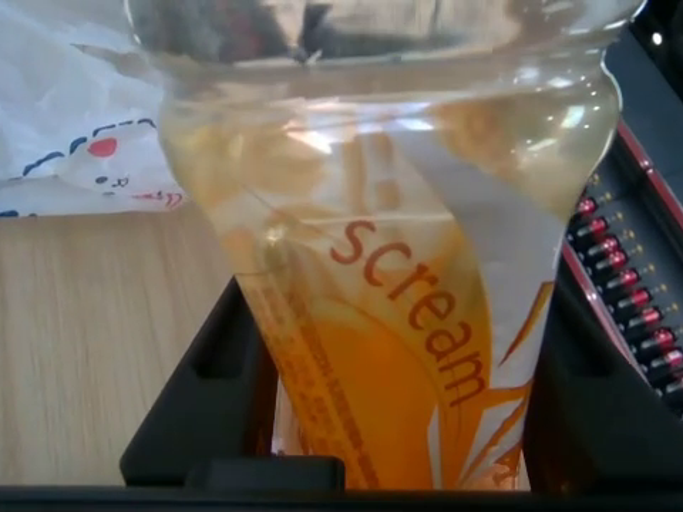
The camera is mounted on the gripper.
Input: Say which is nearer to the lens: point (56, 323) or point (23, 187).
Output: I'd say point (23, 187).
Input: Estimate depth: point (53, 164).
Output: The camera is 159 mm from point (53, 164).
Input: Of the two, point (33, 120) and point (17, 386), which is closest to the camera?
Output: point (33, 120)
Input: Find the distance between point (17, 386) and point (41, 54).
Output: It comes to 114 mm.
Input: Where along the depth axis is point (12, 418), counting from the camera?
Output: Its depth is about 162 mm.
